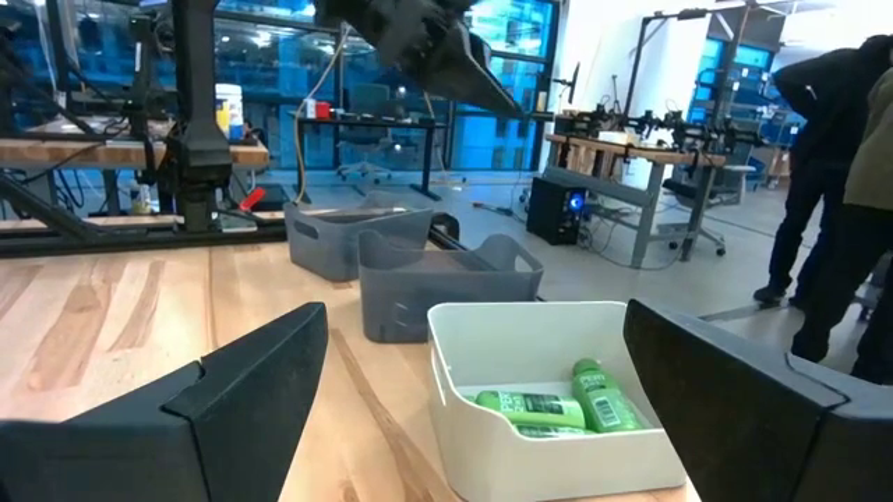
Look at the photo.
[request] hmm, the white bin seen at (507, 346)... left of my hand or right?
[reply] Right, no doubt.
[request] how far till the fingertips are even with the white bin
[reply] That'd be 24.7 cm.
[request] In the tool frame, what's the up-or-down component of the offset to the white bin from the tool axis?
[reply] Go 16.1 cm down.
